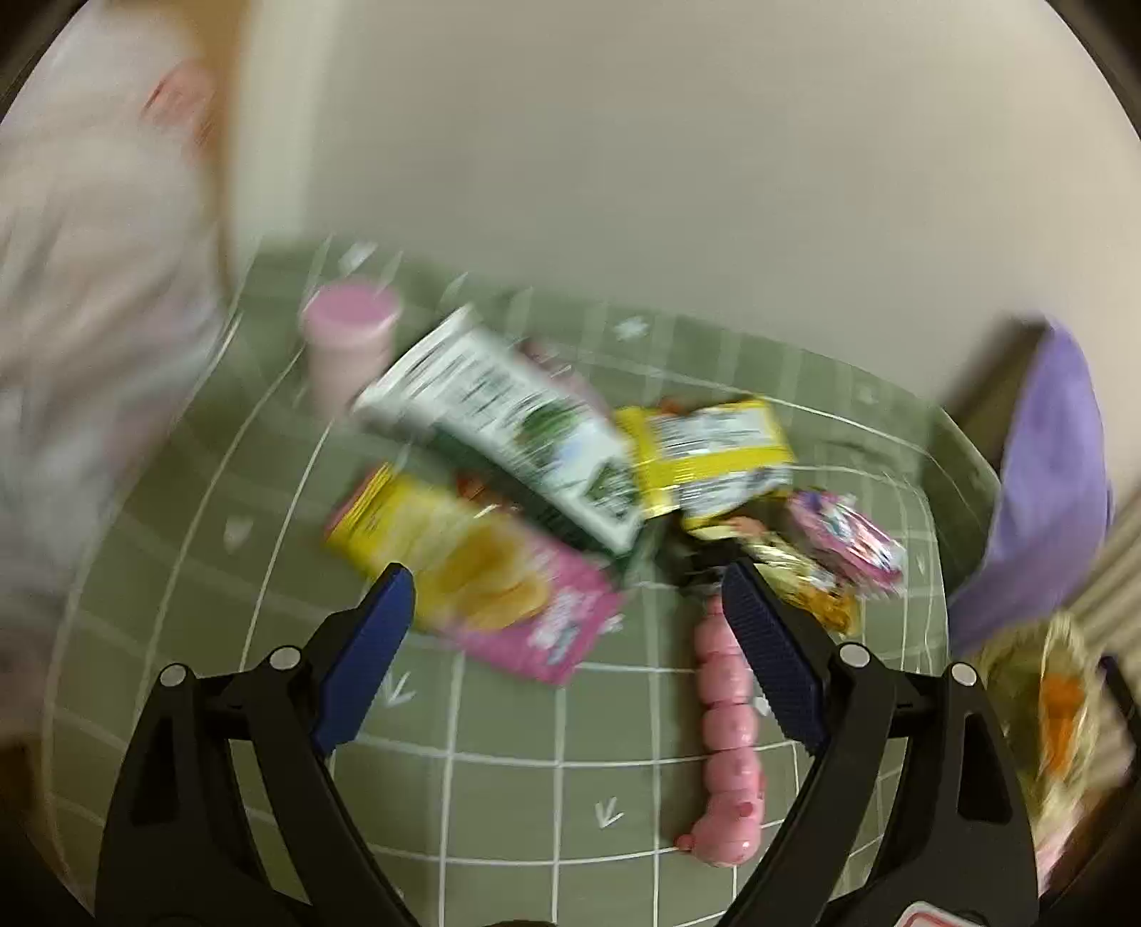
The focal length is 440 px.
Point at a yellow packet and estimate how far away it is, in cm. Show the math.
Position in the image: (705, 448)
Edge pixels: (696, 410), (728, 514)
Size in pixels = √((728 - 696)² + (514 - 410)²) = 109 px
Actual size ≈ 6.0 cm
Depth = focal length · actual size / size in pixels = 440 · 6.0 / 109 = 24.2 cm
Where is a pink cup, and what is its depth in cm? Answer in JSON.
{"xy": [346, 350], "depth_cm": 18.5}
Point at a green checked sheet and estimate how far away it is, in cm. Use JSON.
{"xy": [498, 769], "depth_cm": 14.6}
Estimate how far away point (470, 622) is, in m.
0.17
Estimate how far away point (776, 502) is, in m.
0.25
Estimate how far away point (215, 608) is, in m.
0.14
